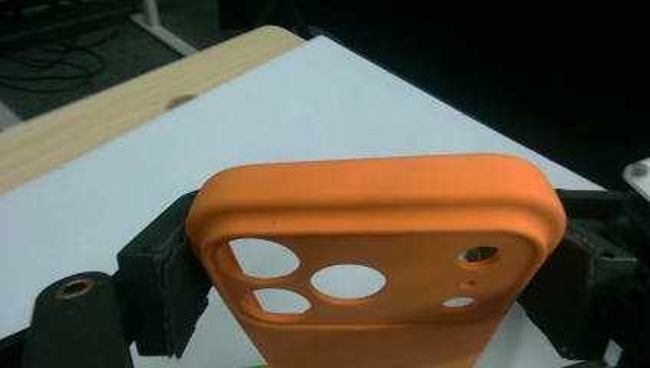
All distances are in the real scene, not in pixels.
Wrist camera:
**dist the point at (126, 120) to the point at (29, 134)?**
8.7cm

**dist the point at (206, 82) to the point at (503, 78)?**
80.5cm

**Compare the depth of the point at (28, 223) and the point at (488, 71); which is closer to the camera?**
the point at (28, 223)

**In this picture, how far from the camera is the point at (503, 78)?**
89.7cm

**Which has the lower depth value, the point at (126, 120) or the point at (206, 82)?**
the point at (126, 120)

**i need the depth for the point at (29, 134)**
33.3cm

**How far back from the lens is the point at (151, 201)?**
28.6cm

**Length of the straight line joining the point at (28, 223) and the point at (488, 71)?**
101.3cm

